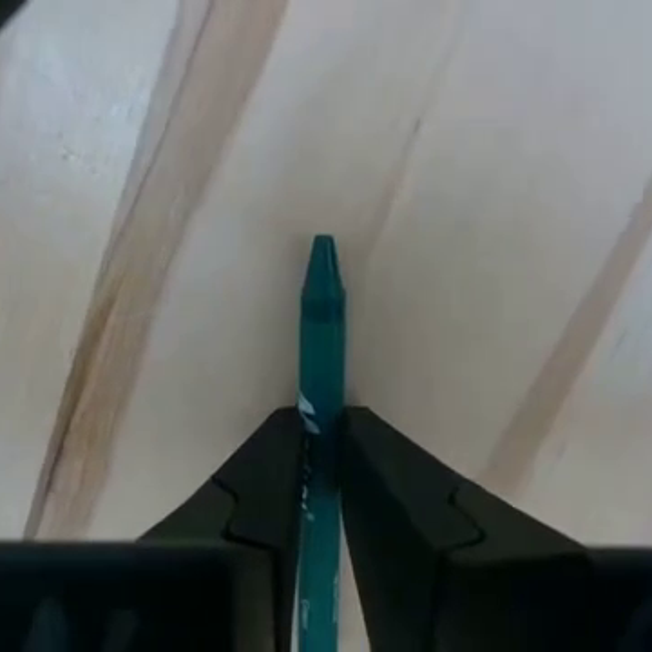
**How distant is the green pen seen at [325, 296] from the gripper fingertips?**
approx. 1.2 in

